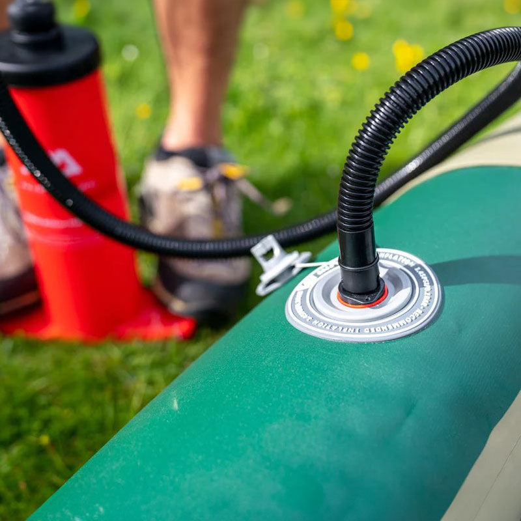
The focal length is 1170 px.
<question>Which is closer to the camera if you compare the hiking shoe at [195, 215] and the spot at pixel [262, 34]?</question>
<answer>the hiking shoe at [195, 215]</answer>
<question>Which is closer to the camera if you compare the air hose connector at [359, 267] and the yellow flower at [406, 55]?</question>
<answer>the air hose connector</answer>
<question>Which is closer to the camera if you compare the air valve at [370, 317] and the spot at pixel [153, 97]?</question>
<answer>the air valve at [370, 317]</answer>
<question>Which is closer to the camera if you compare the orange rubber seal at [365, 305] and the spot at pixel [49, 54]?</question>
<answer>the orange rubber seal at [365, 305]</answer>
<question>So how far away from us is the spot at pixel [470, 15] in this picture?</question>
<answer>183 centimetres</answer>
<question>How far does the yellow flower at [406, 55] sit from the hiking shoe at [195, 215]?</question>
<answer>58 centimetres</answer>
